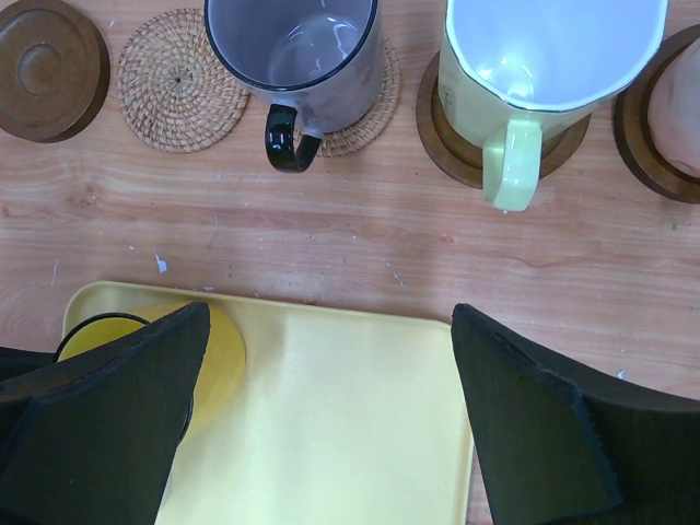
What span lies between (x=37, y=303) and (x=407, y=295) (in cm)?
29.3

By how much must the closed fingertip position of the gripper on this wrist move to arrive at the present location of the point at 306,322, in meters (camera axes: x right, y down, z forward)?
(-0.022, 0.025, 0.154)

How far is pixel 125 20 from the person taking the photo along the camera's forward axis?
0.324 m

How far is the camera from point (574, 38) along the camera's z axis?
20.4 centimetres

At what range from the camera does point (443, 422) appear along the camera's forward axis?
0.289 meters

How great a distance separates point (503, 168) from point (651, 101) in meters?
0.153

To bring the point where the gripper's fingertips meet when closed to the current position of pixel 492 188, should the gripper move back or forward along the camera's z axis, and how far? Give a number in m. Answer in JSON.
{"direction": "forward", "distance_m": 0.051}

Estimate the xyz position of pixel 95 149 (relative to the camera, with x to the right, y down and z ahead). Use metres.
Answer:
(-0.196, -0.086, 0.329)

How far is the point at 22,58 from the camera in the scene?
1.080 feet

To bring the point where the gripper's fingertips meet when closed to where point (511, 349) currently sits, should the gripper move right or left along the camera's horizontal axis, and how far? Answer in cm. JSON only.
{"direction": "right", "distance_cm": 4.5}

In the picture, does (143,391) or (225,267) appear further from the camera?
(225,267)

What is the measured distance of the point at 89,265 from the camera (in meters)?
0.331

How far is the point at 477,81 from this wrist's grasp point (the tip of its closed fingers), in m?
0.110

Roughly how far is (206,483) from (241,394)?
0.244ft

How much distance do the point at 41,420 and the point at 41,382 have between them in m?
0.014

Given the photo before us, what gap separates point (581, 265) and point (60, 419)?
28.9 cm

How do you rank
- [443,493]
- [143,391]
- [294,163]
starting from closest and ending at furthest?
[143,391] → [294,163] → [443,493]

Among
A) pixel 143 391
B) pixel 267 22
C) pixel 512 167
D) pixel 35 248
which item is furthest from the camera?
pixel 35 248

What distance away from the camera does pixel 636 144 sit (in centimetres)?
26.1

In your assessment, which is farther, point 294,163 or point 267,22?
point 267,22

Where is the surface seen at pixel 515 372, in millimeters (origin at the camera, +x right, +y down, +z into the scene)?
(38, 25, 95)

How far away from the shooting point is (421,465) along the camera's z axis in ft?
0.954

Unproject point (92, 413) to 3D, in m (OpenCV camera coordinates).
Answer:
(-0.050, 0.030, 0.082)

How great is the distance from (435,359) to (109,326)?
0.202 metres

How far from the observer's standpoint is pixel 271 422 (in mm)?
307

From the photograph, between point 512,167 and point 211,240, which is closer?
point 512,167

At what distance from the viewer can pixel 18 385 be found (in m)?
0.077
